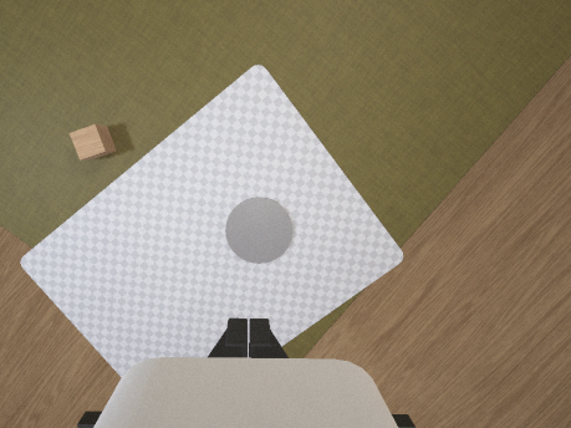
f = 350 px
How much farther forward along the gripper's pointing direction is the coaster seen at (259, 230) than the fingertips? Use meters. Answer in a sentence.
To be level with the coaster seen at (259, 230), the gripper must still advance 0.293 m.
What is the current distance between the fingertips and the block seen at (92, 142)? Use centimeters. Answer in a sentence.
The gap from the gripper tips to the block seen at (92, 142) is around 34.0 cm.
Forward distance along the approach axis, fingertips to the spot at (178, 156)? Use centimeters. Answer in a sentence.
The spot at (178, 156) lies ahead of the gripper tips, along the gripper axis, by 30.0 cm.
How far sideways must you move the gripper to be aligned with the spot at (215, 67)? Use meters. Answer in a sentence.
Relative to the jaws, the side-to-side position of the spot at (215, 67) is 0.042 m left.
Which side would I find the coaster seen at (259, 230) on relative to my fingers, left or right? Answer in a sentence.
Aligning the TCP with the coaster seen at (259, 230) requires a shift to the right.
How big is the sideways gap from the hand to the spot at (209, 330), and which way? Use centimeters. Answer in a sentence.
The lateral shift required before the jaws line up with the spot at (209, 330) is 5.6 cm left.
